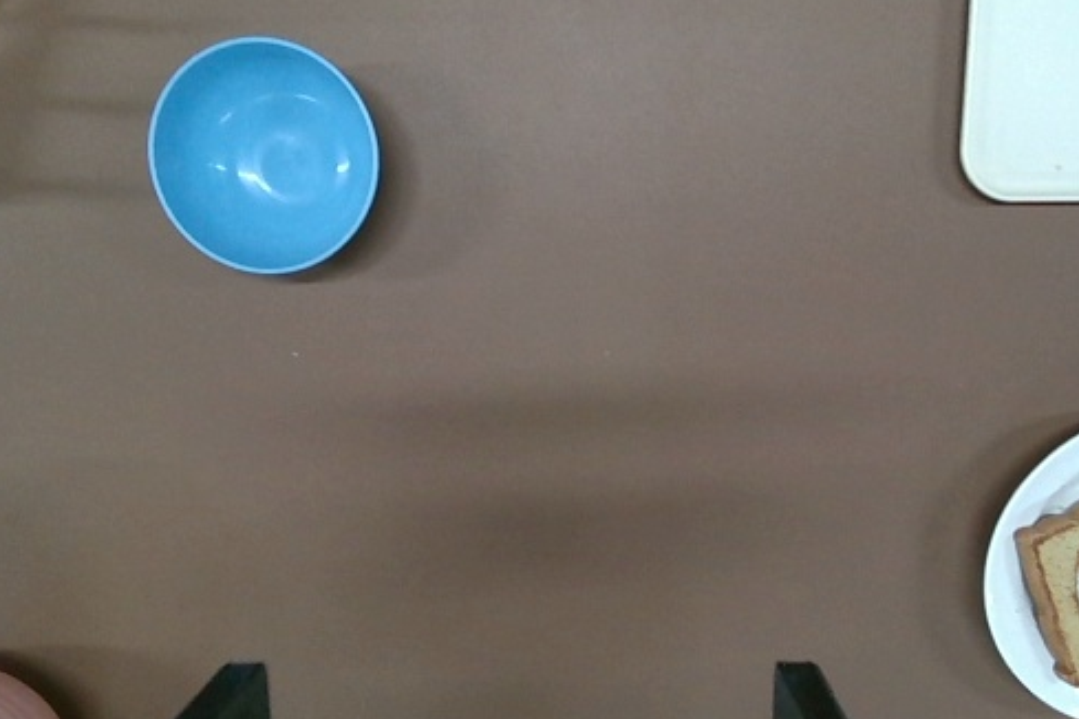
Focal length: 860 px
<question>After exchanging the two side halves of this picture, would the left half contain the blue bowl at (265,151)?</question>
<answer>no</answer>
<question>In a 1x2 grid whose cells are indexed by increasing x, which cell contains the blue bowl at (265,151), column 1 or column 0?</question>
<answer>column 0</answer>
